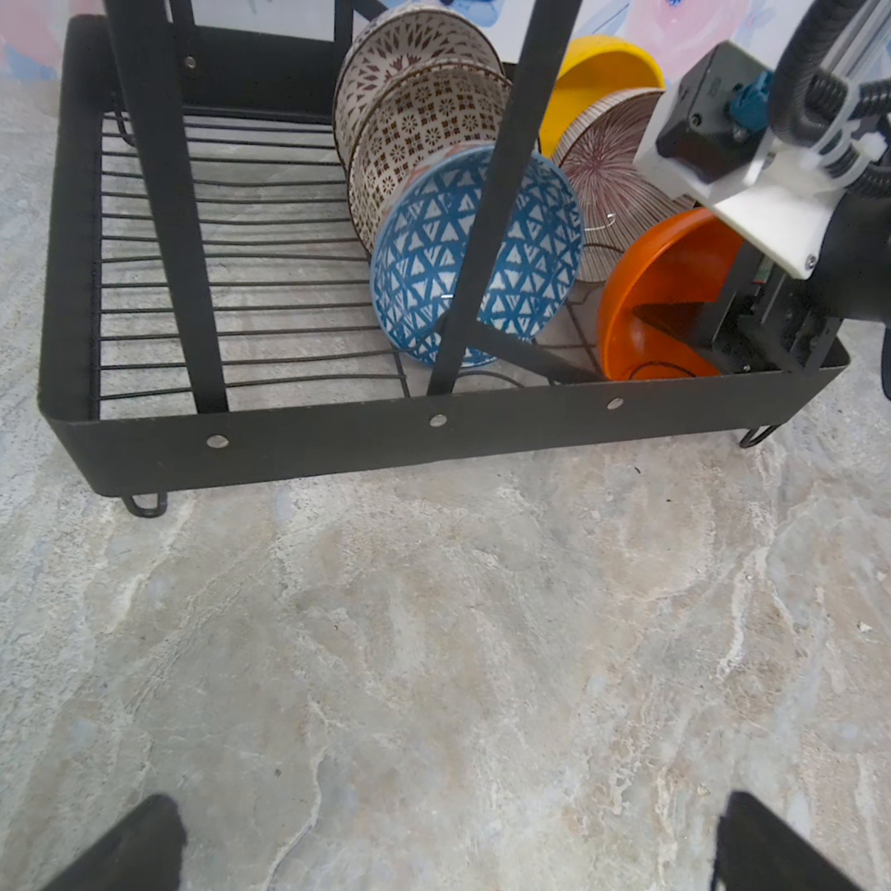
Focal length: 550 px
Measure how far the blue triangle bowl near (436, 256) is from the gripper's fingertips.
About 0.252m.
